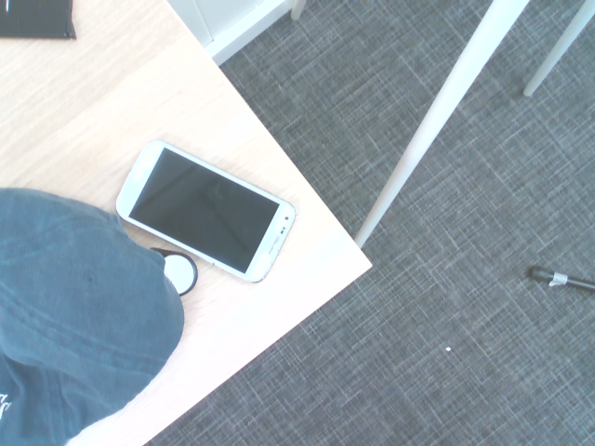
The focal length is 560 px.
Estimate depth: the spot at (9, 307). Give it in centimeters. Format: JSON
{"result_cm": 35.7}
is the spot at (47, 151) further away than 90 centimeters from cam
Format: JSON
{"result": false}
In the actual world, the spot at (20, 393) is how far from the spot at (9, 307) in centimeters? Format: JSON
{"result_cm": 8.6}
Length of the straight line joining the spot at (429, 334) and the spot at (525, 251) in centimeters? Format: JSON
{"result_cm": 26.2}
